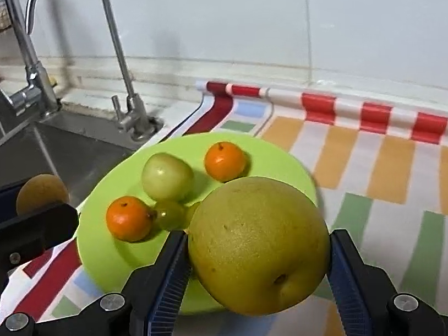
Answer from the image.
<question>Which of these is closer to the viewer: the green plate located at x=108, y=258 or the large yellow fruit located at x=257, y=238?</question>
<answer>The large yellow fruit, by the look of it.</answer>
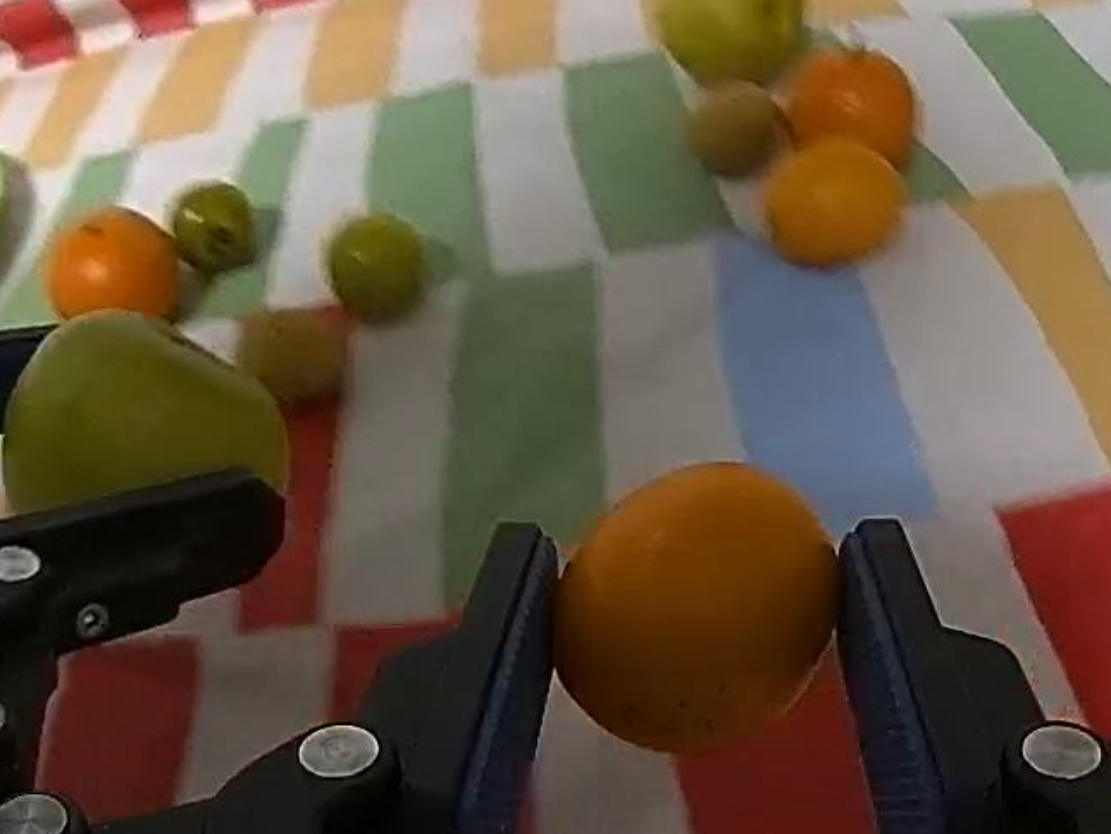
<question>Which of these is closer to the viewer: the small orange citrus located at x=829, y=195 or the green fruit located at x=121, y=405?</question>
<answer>The green fruit, by the look of it.</answer>
